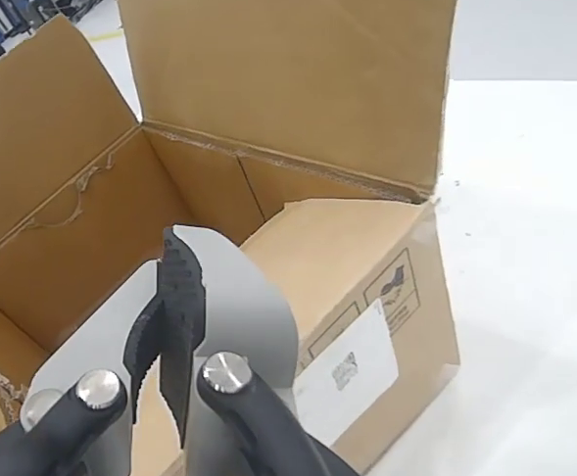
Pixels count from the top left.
<question>Report the depth difference of the surface at (485, 117) with respect to the surface at (408, 334).
1) 42.6 cm
2) 75.5 cm
3) 24.0 cm</question>
<answer>3) 24.0 cm</answer>
<question>How far apart are the surface at (408, 334) and the surface at (445, 46) in real space, point to point?
1) 14.9 cm
2) 29.5 cm</question>
<answer>1) 14.9 cm</answer>
<question>Is it the case that the surface at (395, 51) lies farther from the camera than the surface at (218, 322)?
1) No
2) Yes</question>
<answer>2) Yes</answer>
<question>Not the pixel distance, the real one: how far is the surface at (563, 338) from the surface at (485, 117)?
1) 35.9 cm
2) 25.4 cm</question>
<answer>2) 25.4 cm</answer>
<question>i need the depth for the surface at (563, 338)
1) 50.3 cm
2) 34.9 cm</question>
<answer>2) 34.9 cm</answer>
<question>distance from the surface at (218, 322) to the surface at (387, 262)?
1) 16.4 cm
2) 11.2 cm</question>
<answer>1) 16.4 cm</answer>
<question>is the surface at (445, 46) closer than 10 cm to the camera
1) No
2) Yes</question>
<answer>1) No</answer>
<question>Distance of the surface at (387, 262) from the lens?
1) 52.5 cm
2) 24.5 cm</question>
<answer>2) 24.5 cm</answer>
